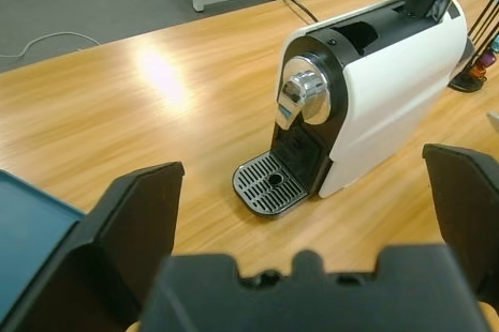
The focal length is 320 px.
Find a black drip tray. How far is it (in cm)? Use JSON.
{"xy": [267, 187], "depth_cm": 40.6}
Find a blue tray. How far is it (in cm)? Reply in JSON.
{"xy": [5, 225], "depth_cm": 34.2}
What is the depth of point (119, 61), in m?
0.500
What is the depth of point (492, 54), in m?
0.585
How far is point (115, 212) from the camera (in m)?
0.083
